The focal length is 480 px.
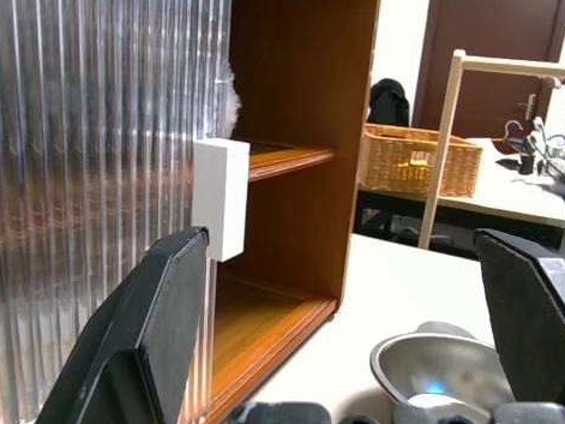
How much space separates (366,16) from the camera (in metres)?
0.398

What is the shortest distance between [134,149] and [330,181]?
0.918 ft

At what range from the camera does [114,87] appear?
6.87 inches

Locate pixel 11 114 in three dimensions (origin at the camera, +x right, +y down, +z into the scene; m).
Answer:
(-0.079, -0.028, 0.142)

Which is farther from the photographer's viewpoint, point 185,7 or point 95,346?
point 185,7

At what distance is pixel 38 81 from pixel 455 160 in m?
1.080

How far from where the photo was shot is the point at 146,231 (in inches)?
8.10

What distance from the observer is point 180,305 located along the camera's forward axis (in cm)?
8.9

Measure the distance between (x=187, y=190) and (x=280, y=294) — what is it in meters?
0.276

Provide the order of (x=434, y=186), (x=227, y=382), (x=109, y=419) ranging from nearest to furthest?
(x=109, y=419) → (x=227, y=382) → (x=434, y=186)

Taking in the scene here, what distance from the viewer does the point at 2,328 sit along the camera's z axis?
0.155m

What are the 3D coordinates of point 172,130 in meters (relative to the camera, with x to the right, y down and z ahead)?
(-0.047, -0.035, 0.206)

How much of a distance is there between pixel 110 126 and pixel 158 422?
5.00 inches

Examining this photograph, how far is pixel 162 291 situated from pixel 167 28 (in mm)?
143

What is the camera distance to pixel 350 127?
426 millimetres

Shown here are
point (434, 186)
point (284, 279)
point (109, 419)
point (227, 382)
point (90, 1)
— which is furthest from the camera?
point (434, 186)

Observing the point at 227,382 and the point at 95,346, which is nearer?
the point at 95,346

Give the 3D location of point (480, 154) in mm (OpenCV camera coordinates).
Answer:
(470, -137, 1092)

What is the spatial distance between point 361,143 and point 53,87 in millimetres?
313

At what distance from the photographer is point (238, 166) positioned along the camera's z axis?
0.223 meters

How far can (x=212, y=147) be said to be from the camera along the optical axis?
8.53 inches

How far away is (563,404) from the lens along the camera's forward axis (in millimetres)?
71
